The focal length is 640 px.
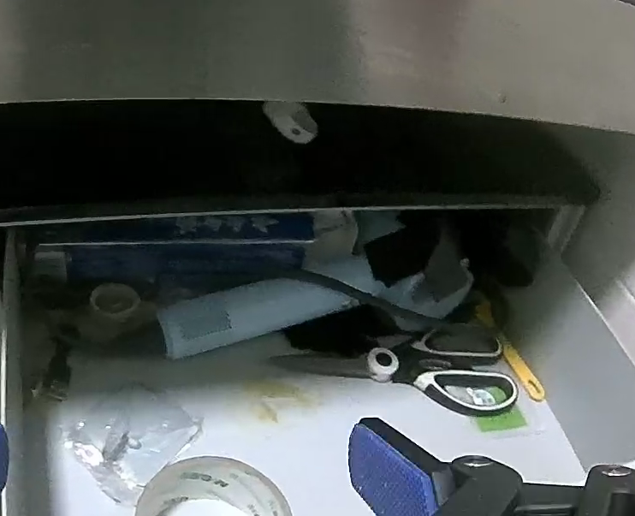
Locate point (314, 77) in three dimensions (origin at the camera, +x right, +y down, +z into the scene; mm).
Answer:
(0, -69, 238)

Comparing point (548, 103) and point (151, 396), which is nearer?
point (548, 103)

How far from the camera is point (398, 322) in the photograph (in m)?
0.491

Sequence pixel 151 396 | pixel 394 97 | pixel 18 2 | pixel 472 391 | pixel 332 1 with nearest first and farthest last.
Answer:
pixel 18 2 → pixel 332 1 → pixel 394 97 → pixel 151 396 → pixel 472 391

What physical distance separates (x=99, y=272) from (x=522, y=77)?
31.5 centimetres

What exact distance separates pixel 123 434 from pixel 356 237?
230 mm

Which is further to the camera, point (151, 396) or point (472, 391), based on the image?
point (472, 391)

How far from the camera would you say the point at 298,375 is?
0.448 metres

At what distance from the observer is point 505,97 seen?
27.7cm

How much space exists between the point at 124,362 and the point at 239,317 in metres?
0.085

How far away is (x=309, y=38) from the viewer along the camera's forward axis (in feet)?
0.739

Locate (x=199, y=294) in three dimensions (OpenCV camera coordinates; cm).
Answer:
(-8.5, 2.7, 45.9)

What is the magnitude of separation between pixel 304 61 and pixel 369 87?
32mm

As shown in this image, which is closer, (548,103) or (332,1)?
(332,1)

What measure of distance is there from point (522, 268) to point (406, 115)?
145 mm

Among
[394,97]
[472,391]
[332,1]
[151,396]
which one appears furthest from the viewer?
[472,391]

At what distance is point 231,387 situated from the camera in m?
0.427

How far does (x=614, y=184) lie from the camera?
18.46 inches

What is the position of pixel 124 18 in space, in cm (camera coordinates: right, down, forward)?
(-6.1, -8.1, 19.5)

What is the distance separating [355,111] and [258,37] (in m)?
0.244

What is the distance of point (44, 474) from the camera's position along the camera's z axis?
13.43 inches

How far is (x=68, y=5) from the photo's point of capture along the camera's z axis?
185mm

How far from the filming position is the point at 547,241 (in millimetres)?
492
